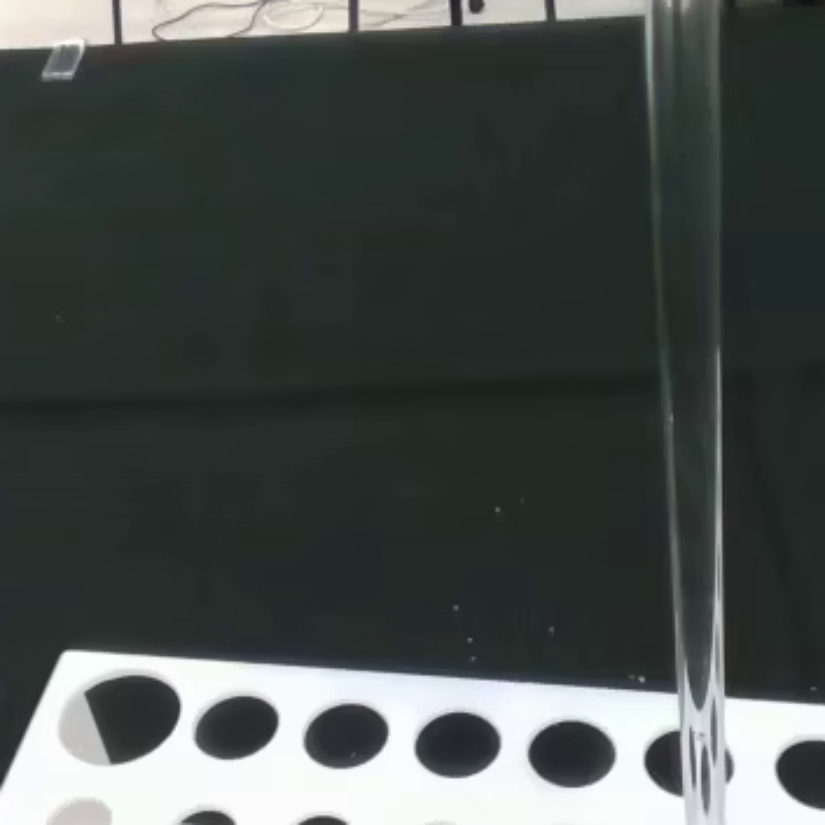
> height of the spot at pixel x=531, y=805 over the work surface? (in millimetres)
Relative to the work surface, the height of the spot at pixel x=531, y=805 is 89 mm.
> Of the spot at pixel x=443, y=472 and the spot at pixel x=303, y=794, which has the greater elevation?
Of the spot at pixel x=443, y=472 and the spot at pixel x=303, y=794, the spot at pixel x=303, y=794 is higher.
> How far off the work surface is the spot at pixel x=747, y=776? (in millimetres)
The spot at pixel x=747, y=776 is 88 mm above the work surface.
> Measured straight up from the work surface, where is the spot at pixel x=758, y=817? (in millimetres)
Relative to the work surface, the height of the spot at pixel x=758, y=817 is 88 mm.
